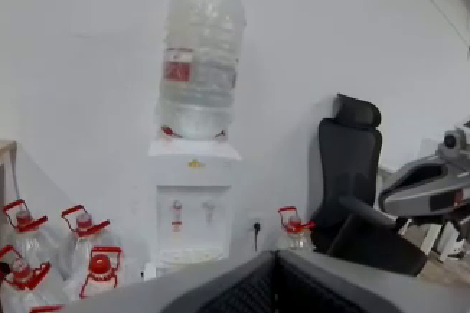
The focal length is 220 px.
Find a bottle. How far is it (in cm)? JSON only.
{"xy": [204, 15], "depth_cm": 56.8}
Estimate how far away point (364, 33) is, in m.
1.149
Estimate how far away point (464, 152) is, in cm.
20.4
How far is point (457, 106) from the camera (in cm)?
187.1
